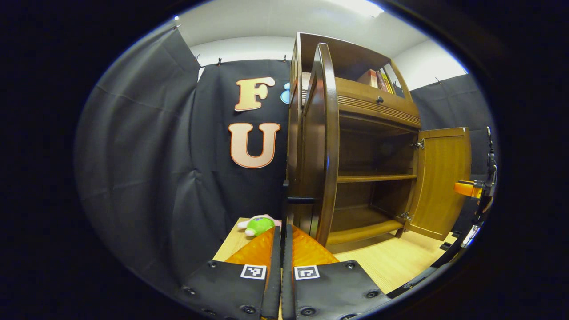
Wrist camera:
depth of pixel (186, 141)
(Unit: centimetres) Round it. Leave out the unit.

68

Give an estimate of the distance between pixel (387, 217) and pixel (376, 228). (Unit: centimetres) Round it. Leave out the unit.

18

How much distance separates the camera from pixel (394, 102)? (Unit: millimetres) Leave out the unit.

379

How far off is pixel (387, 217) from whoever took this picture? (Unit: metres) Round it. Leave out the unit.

0.56

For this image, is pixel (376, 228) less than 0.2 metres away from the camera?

No

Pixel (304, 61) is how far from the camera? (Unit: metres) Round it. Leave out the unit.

0.68

